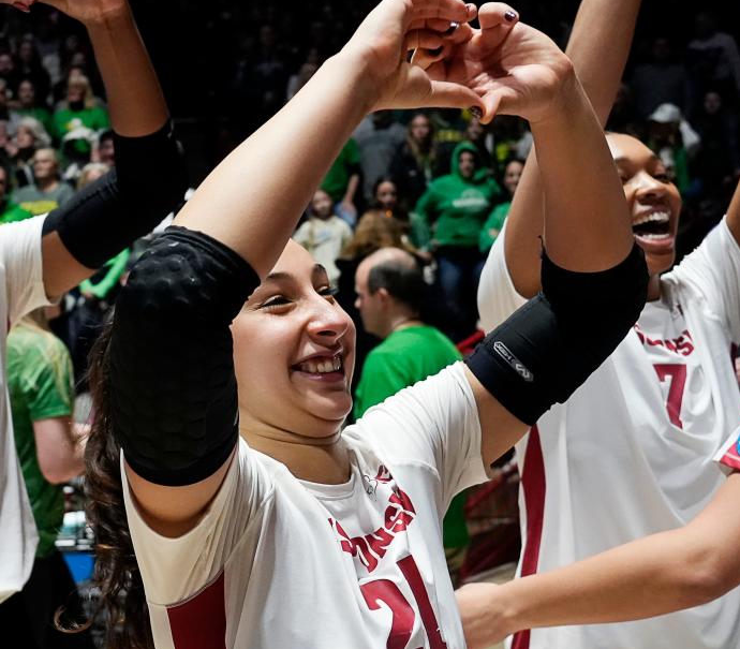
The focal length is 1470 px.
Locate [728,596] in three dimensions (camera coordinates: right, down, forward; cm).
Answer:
(57, 43, 239)

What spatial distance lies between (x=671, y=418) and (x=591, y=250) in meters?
0.79

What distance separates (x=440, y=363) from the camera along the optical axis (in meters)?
4.71

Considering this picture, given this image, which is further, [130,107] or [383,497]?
[130,107]

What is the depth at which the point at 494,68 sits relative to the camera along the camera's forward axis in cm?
162

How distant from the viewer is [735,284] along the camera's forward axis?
270 centimetres

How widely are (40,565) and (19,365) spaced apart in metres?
0.67

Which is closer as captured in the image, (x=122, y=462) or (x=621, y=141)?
(x=122, y=462)

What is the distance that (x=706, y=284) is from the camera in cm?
267

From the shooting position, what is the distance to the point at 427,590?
5.32 feet

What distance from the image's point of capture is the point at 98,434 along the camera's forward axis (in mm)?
1698

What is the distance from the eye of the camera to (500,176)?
9.86m

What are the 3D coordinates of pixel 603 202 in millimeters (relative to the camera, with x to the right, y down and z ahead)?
(266, -140, 1702)

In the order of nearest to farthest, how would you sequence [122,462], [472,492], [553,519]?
1. [122,462]
2. [553,519]
3. [472,492]

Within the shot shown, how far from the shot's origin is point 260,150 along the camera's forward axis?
1307 mm

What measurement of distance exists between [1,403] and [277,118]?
1.26 m

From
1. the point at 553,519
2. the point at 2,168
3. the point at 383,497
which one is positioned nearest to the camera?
the point at 383,497

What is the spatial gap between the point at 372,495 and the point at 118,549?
30cm

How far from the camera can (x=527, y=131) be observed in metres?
10.7

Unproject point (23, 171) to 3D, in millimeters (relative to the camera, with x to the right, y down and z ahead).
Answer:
(-2381, -1054, 9930)

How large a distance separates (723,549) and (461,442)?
35 centimetres

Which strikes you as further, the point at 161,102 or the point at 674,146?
the point at 674,146

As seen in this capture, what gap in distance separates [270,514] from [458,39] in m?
0.55
